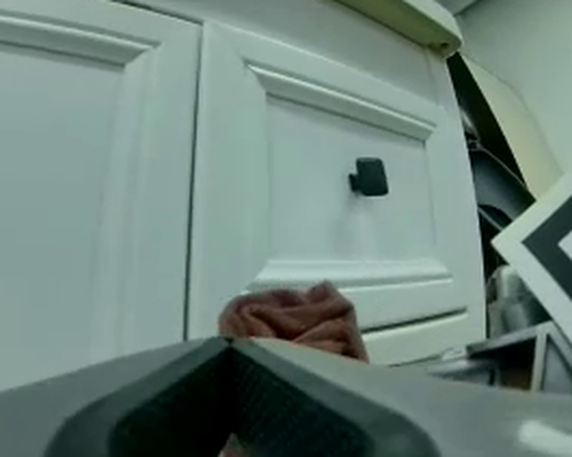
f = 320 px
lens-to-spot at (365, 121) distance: 28.5 centimetres
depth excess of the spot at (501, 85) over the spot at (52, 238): 178.8 centimetres
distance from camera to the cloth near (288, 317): 16.2 centimetres
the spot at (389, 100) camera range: 29.9 centimetres
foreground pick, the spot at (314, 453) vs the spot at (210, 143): the spot at (314, 453)
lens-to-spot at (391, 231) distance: 28.8 centimetres
